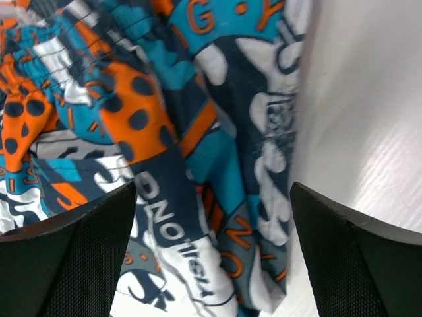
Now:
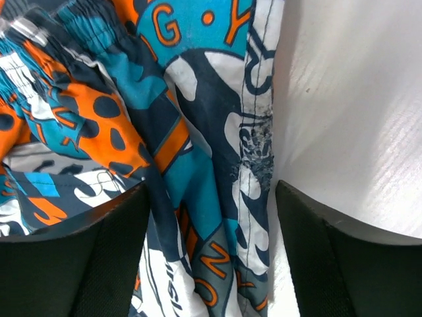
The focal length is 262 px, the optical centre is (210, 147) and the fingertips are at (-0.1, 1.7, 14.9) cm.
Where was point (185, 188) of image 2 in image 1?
[210, 167]
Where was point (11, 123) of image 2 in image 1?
[41, 109]
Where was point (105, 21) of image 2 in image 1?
[145, 10]
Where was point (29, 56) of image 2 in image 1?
[79, 35]
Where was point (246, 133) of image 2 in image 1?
[273, 110]
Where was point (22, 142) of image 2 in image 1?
[47, 129]
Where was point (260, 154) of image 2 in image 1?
[285, 130]
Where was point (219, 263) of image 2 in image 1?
[244, 235]
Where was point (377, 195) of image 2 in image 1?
[387, 165]
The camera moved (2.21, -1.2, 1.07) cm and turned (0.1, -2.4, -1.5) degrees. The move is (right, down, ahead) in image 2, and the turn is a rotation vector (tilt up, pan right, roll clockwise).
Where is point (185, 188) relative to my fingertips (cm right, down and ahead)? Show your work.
In image 1: (210, 167)
Lens distortion: small
Without the rotation = (210, 167) rotated by (-0.1, 2.4, 1.5) degrees = (220, 168)
Parallax in x = 220 − 185 = 35 px
Pixels from centre = 220 − 210 = 10 px
Depth = (focal length × move right − pixels from centre × move ahead) ÷ parallax = (262 × 2.21 − 10 × 1.07) ÷ 35 = (579.02 − 10.7) ÷ 35 = 568.32 ÷ 35 = 16.2 cm
Right of the camera = (x − centre x) × depth ÷ focal length = (185 − 210) × 16.2 ÷ 262 = -1.5 cm
Down from the camera = (y − centre y) × depth ÷ focal length = (188 − 147) × 16.2 ÷ 262 = 2.5 cm
From the fingertips = (right, down, depth) − fingertips = (-1.5, 2.5, 16.2) − (-0.1, 1.7, 14.9) = (-1.4, 0.8, 1.3) cm
Between the fingers? maybe
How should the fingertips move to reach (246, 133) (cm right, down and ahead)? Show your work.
In image 1: (273, 110)
Lens distortion: small
Without the rotation = (273, 110) rotated by (-0.1, 2.4, 1.5) degrees = (286, 112)
Parallax in x = 286 − 246 = 40 px
Pixels from centre = 286 − 210 = 76 px
Depth = (focal length × move right − pixels from centre × move ahead) ÷ parallax = (262 × 2.21 − 76 × 1.07) ÷ 40 = (579.02 − 81.32) ÷ 40 = 497.7 ÷ 40 = 12.4 cm
Right of the camera = (x − centre x) × depth ÷ focal length = (246 − 210) × 12.4 ÷ 262 = 1.7 cm
Down from the camera = (y − centre y) × depth ÷ focal length = (133 − 147) × 12.4 ÷ 262 = -0.7 cm
From the fingertips = (right, down, depth) − fingertips = (1.7, -0.7, 12.4) − (-0.1, 1.7, 14.9) = (1.8, -2.4, -2.5) cm
Between the fingers? no
